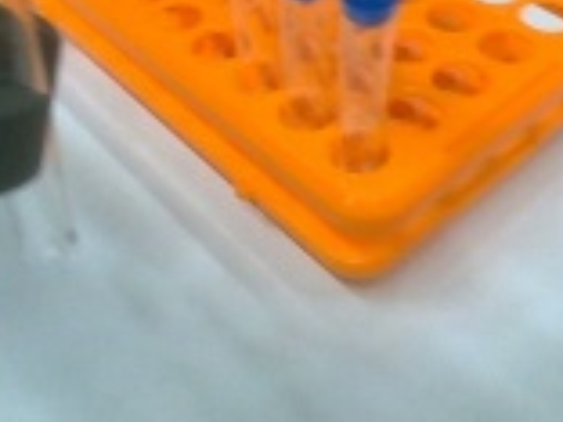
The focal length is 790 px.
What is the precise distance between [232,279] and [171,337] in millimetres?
28

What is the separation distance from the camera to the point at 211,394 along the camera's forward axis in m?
0.24

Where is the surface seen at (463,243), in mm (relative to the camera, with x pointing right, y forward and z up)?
(60, 264, -10)

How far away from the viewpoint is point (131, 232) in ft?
0.90

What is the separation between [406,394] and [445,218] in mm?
56

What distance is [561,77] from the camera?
0.812 ft

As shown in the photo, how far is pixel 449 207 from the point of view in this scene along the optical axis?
251 mm

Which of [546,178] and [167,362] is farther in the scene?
[546,178]

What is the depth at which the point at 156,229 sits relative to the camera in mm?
275

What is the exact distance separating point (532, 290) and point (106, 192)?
0.15m

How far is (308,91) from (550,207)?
100 millimetres

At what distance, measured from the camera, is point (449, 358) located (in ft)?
0.78

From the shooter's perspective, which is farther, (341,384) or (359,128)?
(341,384)

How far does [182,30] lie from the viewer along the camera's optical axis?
10.53 inches

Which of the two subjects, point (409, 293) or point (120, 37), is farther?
point (120, 37)

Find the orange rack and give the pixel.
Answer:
(402, 63)

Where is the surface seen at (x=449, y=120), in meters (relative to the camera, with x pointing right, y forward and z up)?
(0.050, 0.233, 0.027)

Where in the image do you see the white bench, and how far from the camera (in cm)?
(221, 387), 23.6 cm

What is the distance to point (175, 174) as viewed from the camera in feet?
0.95
